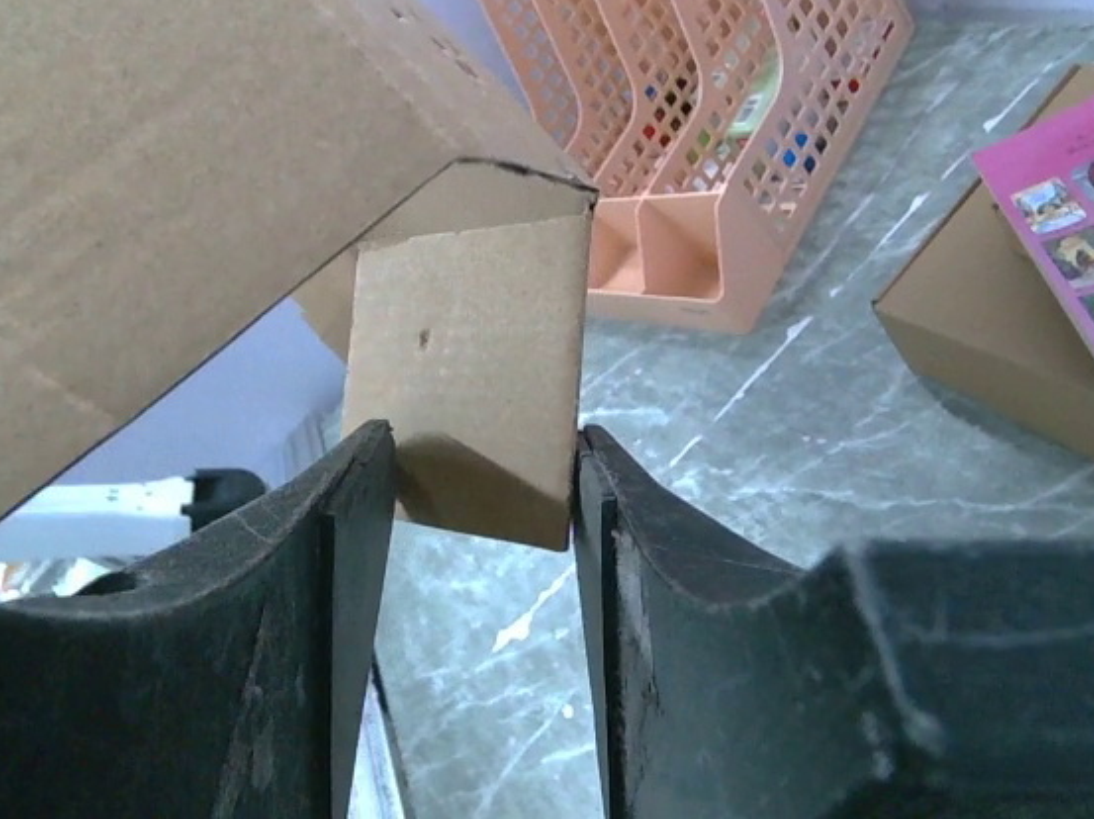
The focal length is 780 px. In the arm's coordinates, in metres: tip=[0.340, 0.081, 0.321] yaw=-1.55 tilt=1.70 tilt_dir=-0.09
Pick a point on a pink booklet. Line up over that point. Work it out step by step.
Pink booklet: at (1059, 177)
Going straight down, the gripper lands at: (497, 426)
Offset right in the picture ≈ 0.149 m
Offset up in the picture ≈ 0.212 m
Picture right, in the arm's axes = (cos(yaw), sin(yaw)) = (cos(-1.55), sin(-1.55)) = (0.021, -1.000)
Picture up, in the arm's axes = (-sin(yaw), cos(yaw)) = (1.000, 0.021)
Move = offset right × picture right + offset up × picture up = 0.149 × (0.021, -1.000) + 0.212 × (1.000, 0.021) = (0.215, -0.145) m
New position = tip + move = (0.340, 0.081) + (0.215, -0.145) = (0.555, -0.064) m
Length of the move = √(0.215² + (-0.145)²) = 0.259 m
Lined up to begin with (within 0.02 m)? 0.259 ≥ 0.02, so no
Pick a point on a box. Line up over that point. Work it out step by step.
Box: at (970, 315)
Going straight down, the gripper lands at: (497, 426)
Offset right in the picture ≈ 0.088 m
Offset up in the picture ≈ 0.199 m
Picture right, in the arm's axes = (cos(yaw), sin(yaw)) = (cos(-1.55), sin(-1.55)) = (0.021, -1.000)
Picture up, in the arm's axes = (-sin(yaw), cos(yaw)) = (1.000, 0.021)
Move = offset right × picture right + offset up × picture up = 0.088 × (0.021, -1.000) + 0.199 × (1.000, 0.021) = (0.201, -0.084) m
New position = tip + move = (0.340, 0.081) + (0.201, -0.084) = (0.541, -0.003) m
Length of the move = √(0.201² + (-0.084)²) = 0.218 m
Lined up to begin with (within 0.02 m)? 0.218 ≥ 0.02, so no
